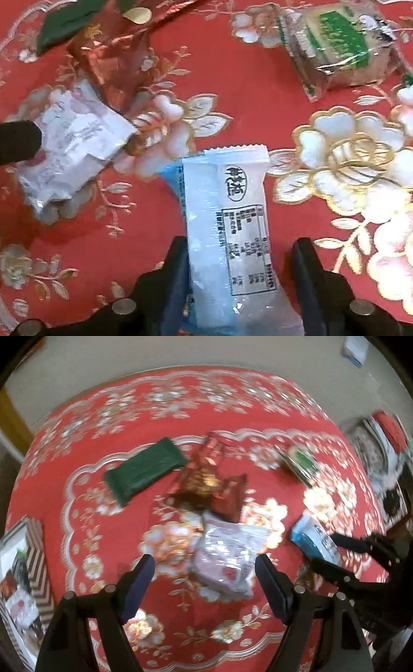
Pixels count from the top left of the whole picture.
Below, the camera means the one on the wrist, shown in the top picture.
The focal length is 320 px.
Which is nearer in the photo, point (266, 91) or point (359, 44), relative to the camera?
point (359, 44)

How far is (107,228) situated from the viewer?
0.514 feet

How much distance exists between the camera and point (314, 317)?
0.253 ft

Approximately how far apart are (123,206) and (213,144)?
2.19 inches

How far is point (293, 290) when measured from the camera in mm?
122

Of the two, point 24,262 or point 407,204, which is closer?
point 407,204

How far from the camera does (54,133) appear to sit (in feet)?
0.55

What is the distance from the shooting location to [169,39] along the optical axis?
200mm

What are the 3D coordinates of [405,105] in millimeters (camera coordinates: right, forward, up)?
(101, 140, 33)

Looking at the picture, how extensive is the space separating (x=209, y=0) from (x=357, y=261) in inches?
7.54

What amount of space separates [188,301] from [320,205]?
70 millimetres

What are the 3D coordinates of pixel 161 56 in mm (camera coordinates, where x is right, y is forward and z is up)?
(-30, 195, 71)

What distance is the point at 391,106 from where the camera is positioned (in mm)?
142

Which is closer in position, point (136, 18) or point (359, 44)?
point (359, 44)

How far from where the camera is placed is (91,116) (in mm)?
169

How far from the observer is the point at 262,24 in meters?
0.19
